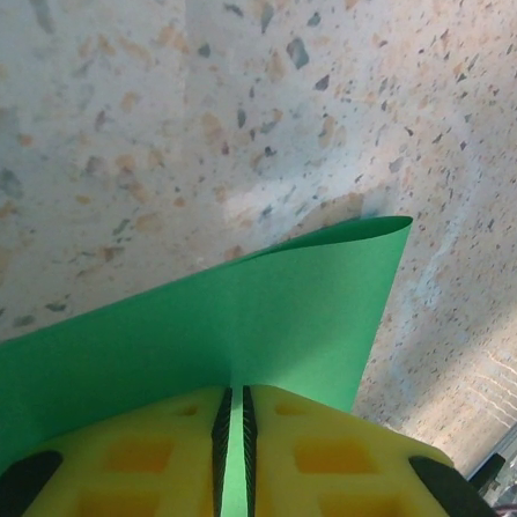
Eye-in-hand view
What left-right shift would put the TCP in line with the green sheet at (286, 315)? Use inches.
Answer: 0.4 inches to the right
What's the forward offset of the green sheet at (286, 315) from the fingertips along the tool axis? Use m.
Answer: 0.006 metres
